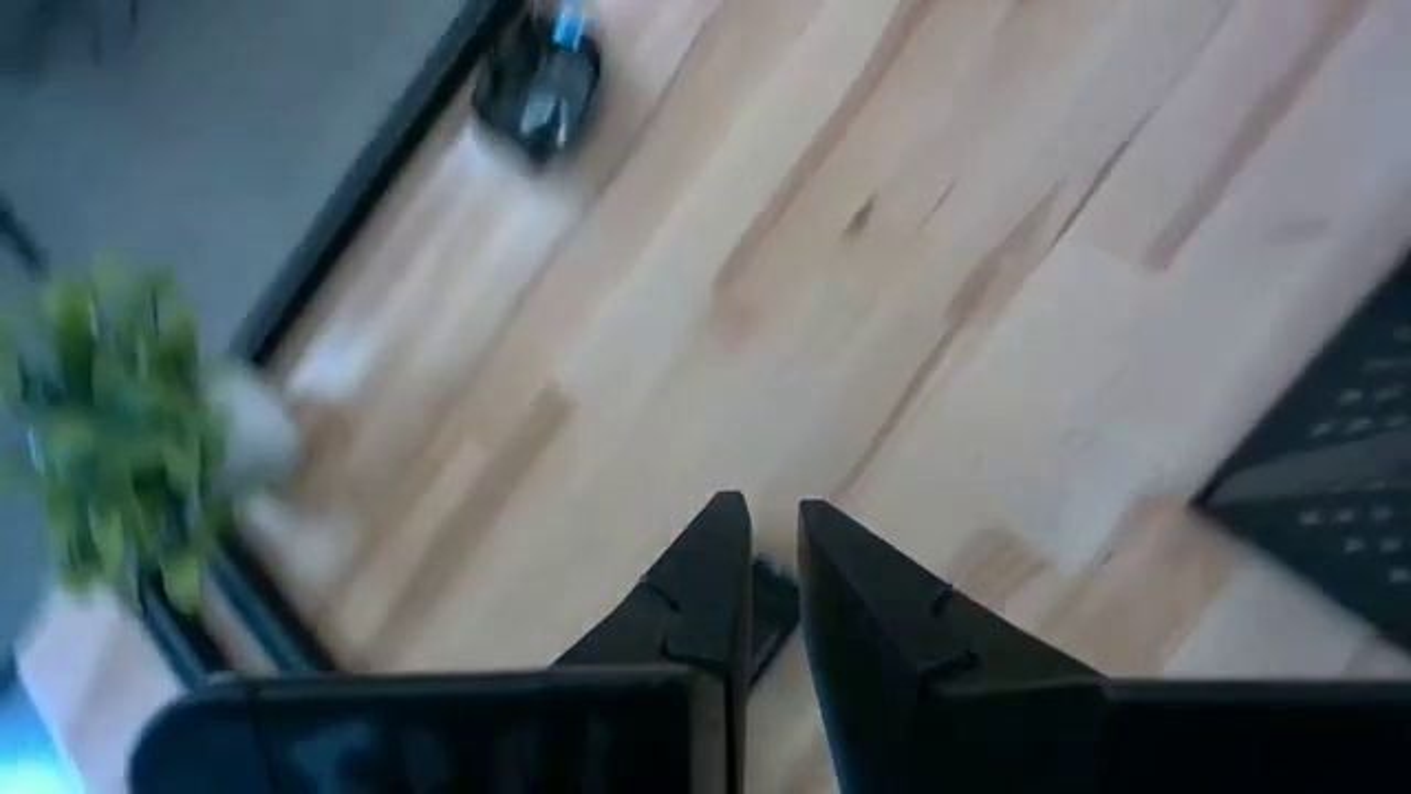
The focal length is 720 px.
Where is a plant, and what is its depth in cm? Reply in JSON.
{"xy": [100, 356], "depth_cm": 35.3}
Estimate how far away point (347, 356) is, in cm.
45.2
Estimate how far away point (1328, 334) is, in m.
0.282
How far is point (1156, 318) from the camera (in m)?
0.304
